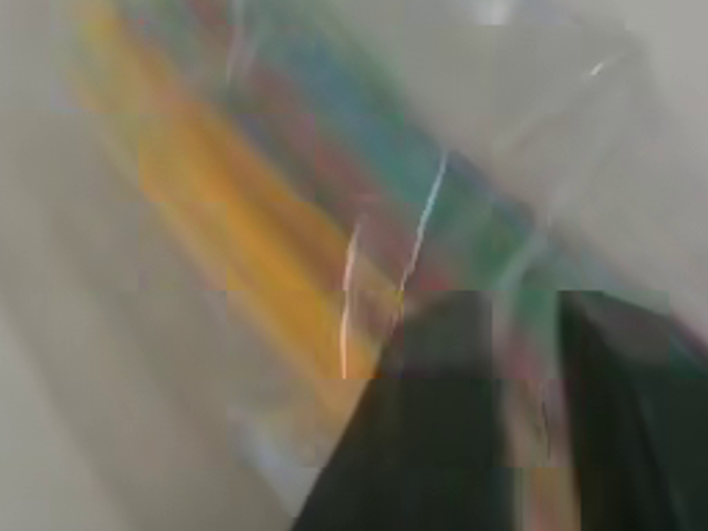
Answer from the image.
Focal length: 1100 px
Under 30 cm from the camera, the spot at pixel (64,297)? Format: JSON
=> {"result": true}
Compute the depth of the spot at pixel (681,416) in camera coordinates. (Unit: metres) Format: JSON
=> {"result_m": 0.072}
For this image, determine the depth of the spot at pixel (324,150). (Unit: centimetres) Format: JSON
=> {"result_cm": 17.3}
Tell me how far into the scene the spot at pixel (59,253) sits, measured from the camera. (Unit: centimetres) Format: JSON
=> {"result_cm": 18.2}
